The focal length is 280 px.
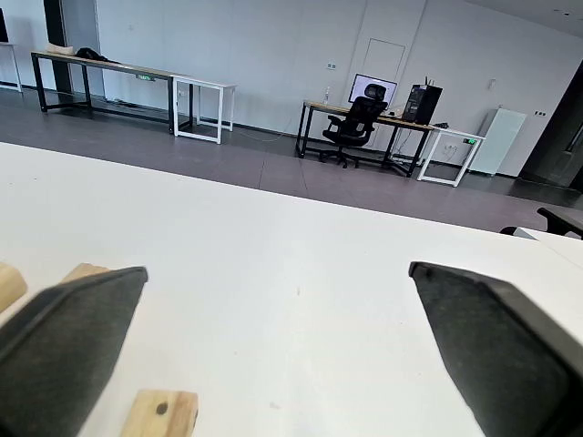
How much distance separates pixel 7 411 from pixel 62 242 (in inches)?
8.56

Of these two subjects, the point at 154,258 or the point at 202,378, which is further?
the point at 154,258

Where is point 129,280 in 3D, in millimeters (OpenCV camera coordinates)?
(-50, 14, 87)

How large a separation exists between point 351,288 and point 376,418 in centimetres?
9.9

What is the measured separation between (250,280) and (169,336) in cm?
7.0

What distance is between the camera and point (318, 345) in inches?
6.75

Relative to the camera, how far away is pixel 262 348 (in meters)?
0.163

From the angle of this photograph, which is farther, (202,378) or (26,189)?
(26,189)

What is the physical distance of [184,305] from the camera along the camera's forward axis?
18.0 cm

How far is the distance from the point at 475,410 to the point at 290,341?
0.114 m

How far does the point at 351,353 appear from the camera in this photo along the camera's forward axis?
16.9 cm

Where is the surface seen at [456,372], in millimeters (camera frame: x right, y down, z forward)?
(46, 37, 76)

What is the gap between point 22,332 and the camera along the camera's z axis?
47 millimetres

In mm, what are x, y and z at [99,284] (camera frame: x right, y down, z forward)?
(-49, 12, 72)

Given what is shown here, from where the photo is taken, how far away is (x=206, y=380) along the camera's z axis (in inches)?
5.44

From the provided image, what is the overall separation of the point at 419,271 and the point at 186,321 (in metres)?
0.136

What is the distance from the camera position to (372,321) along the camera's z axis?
195 millimetres

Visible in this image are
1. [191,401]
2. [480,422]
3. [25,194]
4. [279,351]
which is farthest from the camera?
[25,194]

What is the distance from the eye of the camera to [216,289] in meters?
0.198

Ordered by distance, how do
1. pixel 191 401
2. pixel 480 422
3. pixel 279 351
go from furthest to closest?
pixel 279 351
pixel 191 401
pixel 480 422

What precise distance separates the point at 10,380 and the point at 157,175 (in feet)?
1.146

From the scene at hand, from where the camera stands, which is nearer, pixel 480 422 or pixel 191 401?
pixel 480 422

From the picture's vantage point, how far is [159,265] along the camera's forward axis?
20.7 cm
